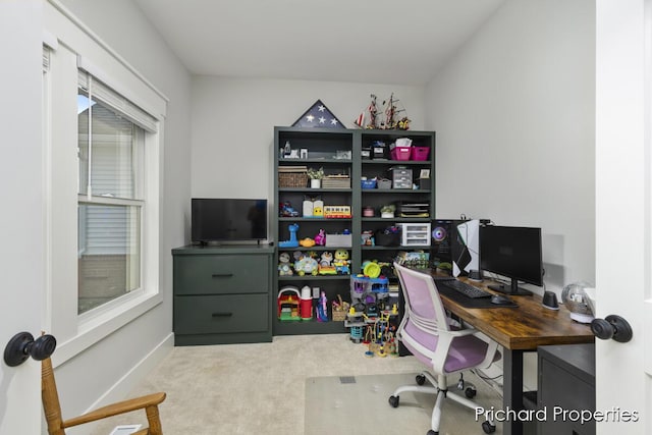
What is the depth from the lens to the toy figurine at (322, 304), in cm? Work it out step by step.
Opposite edges: (321, 291), (322, 321)
Physical span across the line of sight ≈ 32.7 cm
Apparent span = √((322 − 321)² + (321 − 291)²) = 30 px
Focal length ≈ 290 px
Depth = focal length × physical span ÷ apparent span = 290 × 32.7 ÷ 30 = 316.1 cm
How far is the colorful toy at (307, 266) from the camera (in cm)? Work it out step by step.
Opposite edges: (294, 265), (318, 265)
Physical span across the line of sight ≈ 25.8 cm
Apparent span = 318 − 294 = 24 px
Depth = focal length × physical span ÷ apparent span = 290 × 25.8 ÷ 24 = 311.8 cm
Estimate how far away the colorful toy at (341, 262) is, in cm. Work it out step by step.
Opposite edges: (342, 249), (342, 274)
Physical span across the line of sight ≈ 27.4 cm
Apparent span = 274 − 249 = 25 px
Depth = focal length × physical span ÷ apparent span = 290 × 27.4 ÷ 25 = 317.8 cm
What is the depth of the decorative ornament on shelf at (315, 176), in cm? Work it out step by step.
Opposite edges: (315, 168), (315, 188)
Physical span across the line of sight ≈ 21.5 cm
Apparent span = 188 − 168 = 20 px
Depth = focal length × physical span ÷ apparent span = 290 × 21.5 ÷ 20 = 311.8 cm
